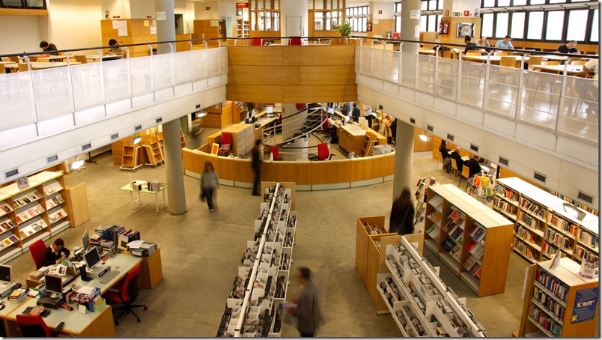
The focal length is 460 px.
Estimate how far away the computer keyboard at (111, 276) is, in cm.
864.8
